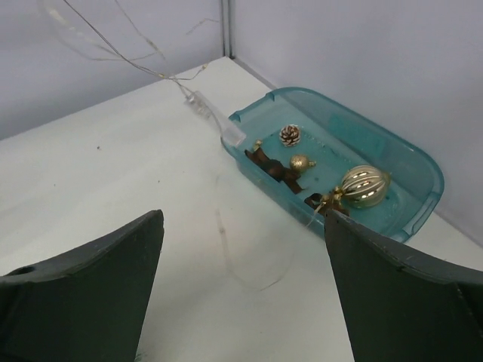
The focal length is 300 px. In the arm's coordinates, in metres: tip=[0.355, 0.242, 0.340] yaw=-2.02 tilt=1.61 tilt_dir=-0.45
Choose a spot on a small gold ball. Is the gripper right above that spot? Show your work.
Small gold ball: pixel (300, 164)
Where the gripper would land: (238, 354)
Error right in the picture ≈ 0.114 m
Error up in the picture ≈ 0.316 m
Picture right, in the arm's axes = (cos(yaw), sin(yaw)) = (cos(-2.02), sin(-2.02)) = (-0.434, -0.901)
Picture up, in the arm's axes = (-sin(yaw), cos(yaw)) = (0.901, -0.434)
Move = error right × picture right + error up × picture up = 0.114 × (-0.434, -0.901) + 0.316 × (0.901, -0.434) = (0.235, -0.240) m
Target = tip + move = (0.355, 0.242) + (0.235, -0.240) = (0.590, 0.002) m
Distance to move = √(0.235² + (-0.240)²) = 0.336 m
Lined up (within 0.02 m)? 0.336 ≥ 0.02, so no
